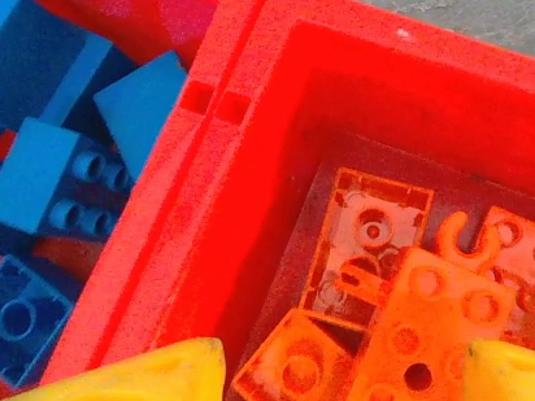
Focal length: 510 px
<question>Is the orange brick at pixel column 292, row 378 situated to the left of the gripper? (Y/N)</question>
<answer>Y</answer>
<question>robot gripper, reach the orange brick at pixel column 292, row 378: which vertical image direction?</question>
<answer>Down</answer>
